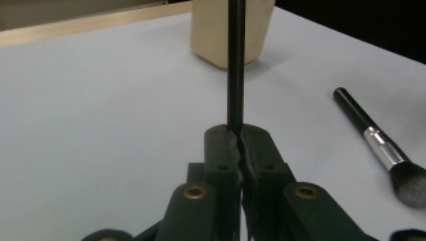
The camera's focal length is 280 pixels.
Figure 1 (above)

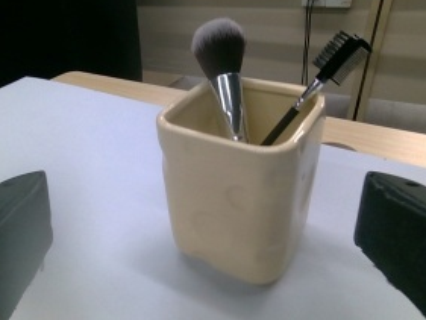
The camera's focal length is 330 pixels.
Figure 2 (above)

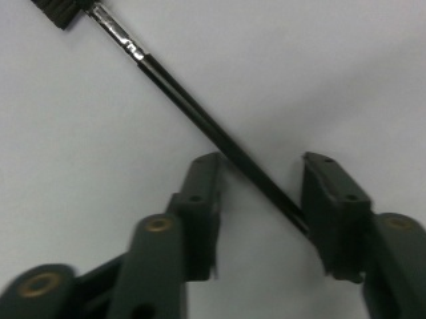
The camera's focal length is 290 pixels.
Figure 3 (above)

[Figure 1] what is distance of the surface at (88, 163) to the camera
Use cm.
22 cm

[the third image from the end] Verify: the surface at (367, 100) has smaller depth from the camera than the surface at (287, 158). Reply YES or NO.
NO

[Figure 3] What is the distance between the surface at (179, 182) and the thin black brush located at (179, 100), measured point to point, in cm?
3 cm

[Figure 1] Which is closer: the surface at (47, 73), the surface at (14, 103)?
The surface at (14, 103)

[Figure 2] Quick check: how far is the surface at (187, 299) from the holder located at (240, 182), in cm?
9 cm

